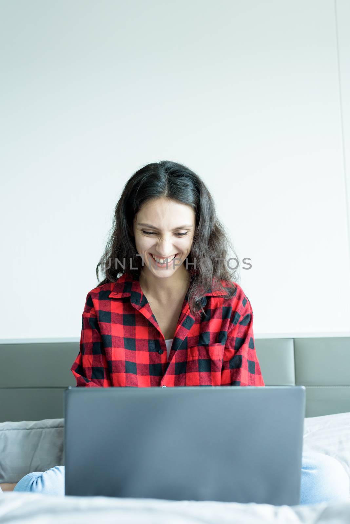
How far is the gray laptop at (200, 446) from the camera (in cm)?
70.6
